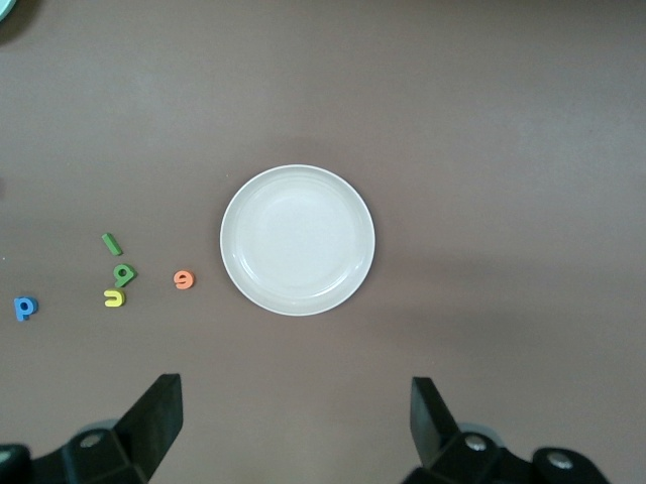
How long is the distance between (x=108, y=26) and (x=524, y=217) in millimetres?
585

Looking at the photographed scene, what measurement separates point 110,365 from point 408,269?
0.449 m

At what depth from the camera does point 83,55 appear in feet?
1.583

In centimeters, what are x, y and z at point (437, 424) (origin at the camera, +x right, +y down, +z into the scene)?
(3.3, 5.3, 11.5)

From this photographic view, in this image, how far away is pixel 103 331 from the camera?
552mm

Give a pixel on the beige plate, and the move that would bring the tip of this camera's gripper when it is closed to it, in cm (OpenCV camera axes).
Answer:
[298,239], offset (-2.6, -6.5, 35.8)

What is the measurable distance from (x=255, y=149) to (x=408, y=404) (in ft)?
1.388

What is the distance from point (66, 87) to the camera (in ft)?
1.605

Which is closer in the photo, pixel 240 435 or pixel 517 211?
pixel 517 211

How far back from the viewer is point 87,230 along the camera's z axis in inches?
20.61

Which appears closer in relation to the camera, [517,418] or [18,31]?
[18,31]

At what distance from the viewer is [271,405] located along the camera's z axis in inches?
22.60

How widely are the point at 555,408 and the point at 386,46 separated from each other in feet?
1.860

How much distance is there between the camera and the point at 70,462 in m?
0.098

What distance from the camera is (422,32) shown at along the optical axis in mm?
480

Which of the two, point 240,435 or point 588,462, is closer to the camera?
point 588,462

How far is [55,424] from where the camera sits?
0.579 m

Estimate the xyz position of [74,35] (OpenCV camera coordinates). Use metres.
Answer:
(-0.311, -0.257, 0.478)
